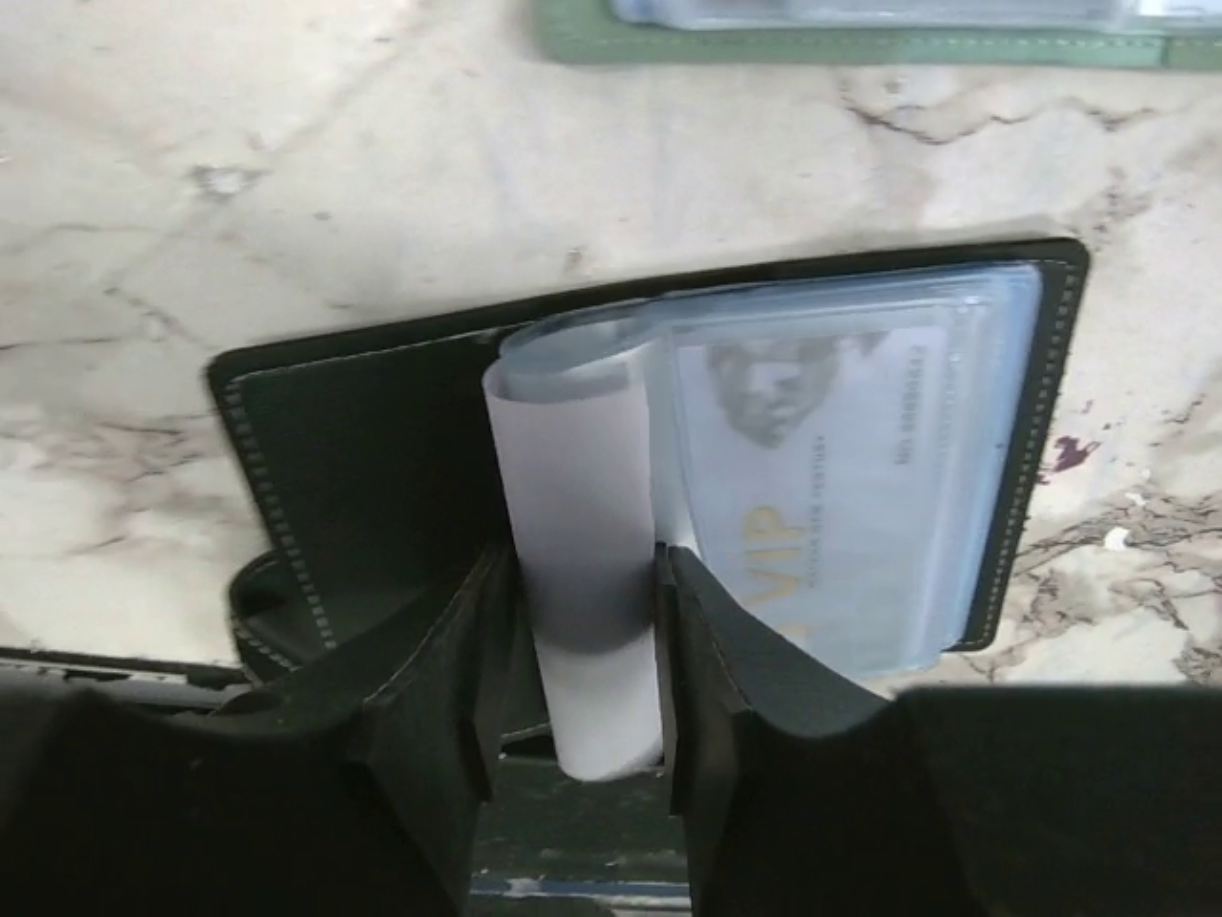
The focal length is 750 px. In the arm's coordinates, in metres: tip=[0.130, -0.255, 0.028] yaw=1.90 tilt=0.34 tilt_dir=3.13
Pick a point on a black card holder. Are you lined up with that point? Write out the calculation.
Black card holder: pixel (358, 428)
Where the gripper would land: (583, 562)
Gap right in the image ≈ -0.039 m
Gap up in the image ≈ 0.030 m
Image right, in the arm's axes = (cos(yaw), sin(yaw)) = (cos(1.90), sin(1.90)) = (-0.323, 0.946)
Image up, in the arm's axes = (-sin(yaw), cos(yaw)) = (-0.946, -0.323)
Move = gap right * image right + gap up * image up = -0.039 * (-0.323, 0.946) + 0.030 * (-0.946, -0.323) = (-0.016, -0.047) m
Goal = tip + move = (0.130, -0.255) + (-0.016, -0.047) = (0.114, -0.302) m
Length of the move = sqrt((-0.016)^2 + (-0.047)^2) = 0.050 m
Lined up (within 0.02 m)? 0.050 >= 0.02, so no
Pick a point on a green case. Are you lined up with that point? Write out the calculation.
Green case: pixel (579, 29)
Where the gripper would land: (583, 562)
Gap right in the image ≈ 0.002 m
Gap up in the image ≈ 0.092 m
Image right, in the arm's axes = (cos(yaw), sin(yaw)) = (cos(1.90), sin(1.90)) = (-0.323, 0.946)
Image up, in the arm's axes = (-sin(yaw), cos(yaw)) = (-0.946, -0.323)
Move = gap right * image right + gap up * image up = 0.002 * (-0.323, 0.946) + 0.092 * (-0.946, -0.323) = (-0.088, -0.028) m
Goal = tip + move = (0.130, -0.255) + (-0.088, -0.028) = (0.042, -0.283) m
Length of the move = sqrt((-0.088)^2 + (-0.028)^2) = 0.092 m
Lined up (within 0.02 m)? 0.092 >= 0.02, so no
